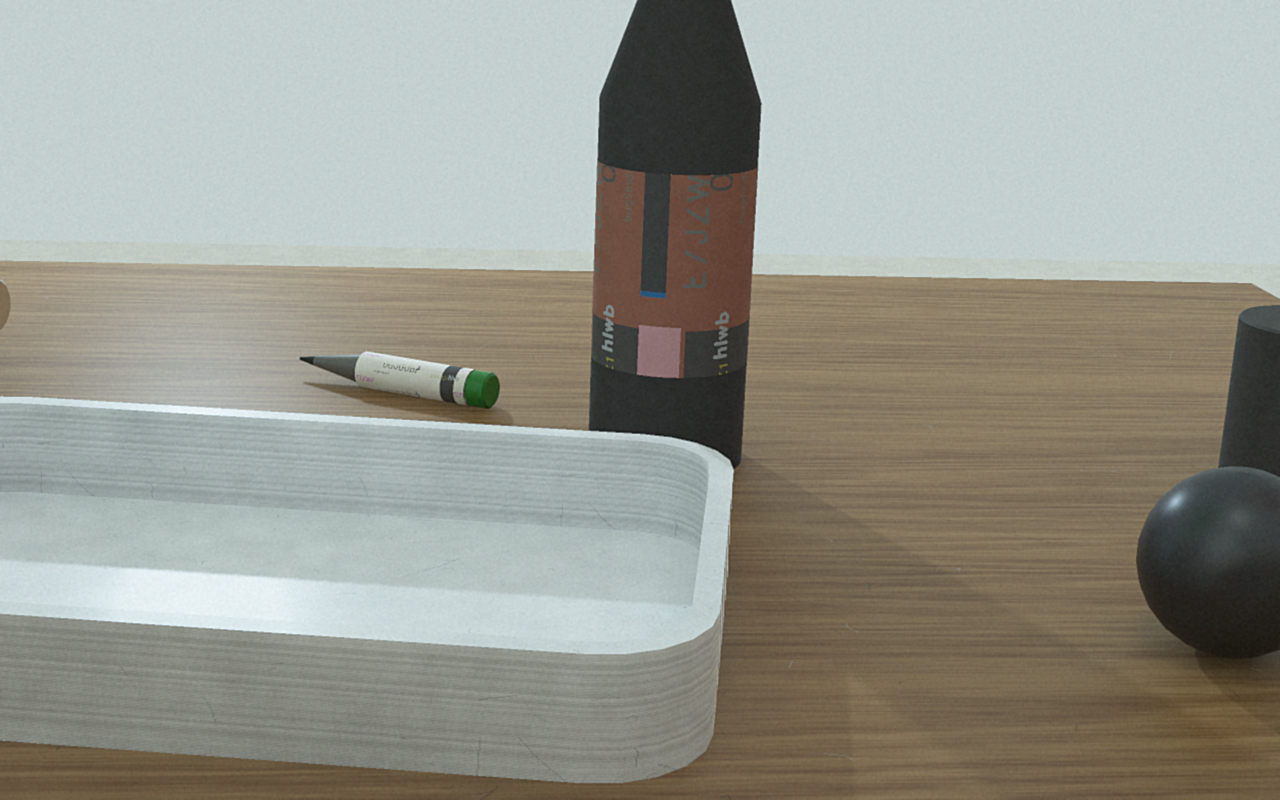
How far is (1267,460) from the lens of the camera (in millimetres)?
683

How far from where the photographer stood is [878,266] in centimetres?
528.7

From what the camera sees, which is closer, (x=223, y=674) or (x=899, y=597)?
(x=223, y=674)

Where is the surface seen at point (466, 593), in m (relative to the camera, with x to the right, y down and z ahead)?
(-0.054, 0.060, 0.562)

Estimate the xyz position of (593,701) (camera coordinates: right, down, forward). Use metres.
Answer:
(-0.011, 0.074, 0.450)

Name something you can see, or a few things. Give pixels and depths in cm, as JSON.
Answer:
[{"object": "ball", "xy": [1216, 561], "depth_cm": 51.8}]

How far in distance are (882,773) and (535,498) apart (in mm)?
191

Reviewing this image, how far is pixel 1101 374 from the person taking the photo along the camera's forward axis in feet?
2.789

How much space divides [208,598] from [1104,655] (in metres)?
0.270

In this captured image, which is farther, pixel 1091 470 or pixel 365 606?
pixel 1091 470

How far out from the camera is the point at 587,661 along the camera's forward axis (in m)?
0.446

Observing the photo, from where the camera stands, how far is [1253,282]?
527.6 centimetres

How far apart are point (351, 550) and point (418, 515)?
3.8 centimetres

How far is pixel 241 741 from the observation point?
0.460 m

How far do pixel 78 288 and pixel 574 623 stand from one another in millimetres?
491

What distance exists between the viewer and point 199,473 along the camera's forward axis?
627 mm

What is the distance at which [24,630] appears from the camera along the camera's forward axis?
456 mm

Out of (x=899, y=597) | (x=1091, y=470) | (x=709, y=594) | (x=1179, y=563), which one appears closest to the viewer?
(x=709, y=594)
